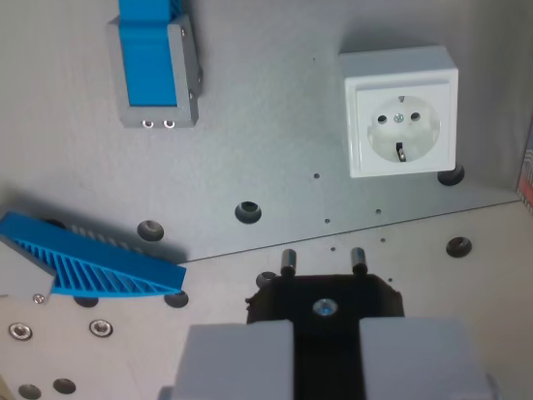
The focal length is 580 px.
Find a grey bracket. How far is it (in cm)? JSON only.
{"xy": [26, 278], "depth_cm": 38.1}
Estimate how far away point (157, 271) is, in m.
0.406
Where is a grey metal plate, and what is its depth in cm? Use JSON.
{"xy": [276, 6], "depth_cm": 34.1}
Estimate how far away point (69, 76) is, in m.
0.360
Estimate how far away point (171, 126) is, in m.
0.341
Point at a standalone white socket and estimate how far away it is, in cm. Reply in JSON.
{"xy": [401, 91], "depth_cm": 31.2}
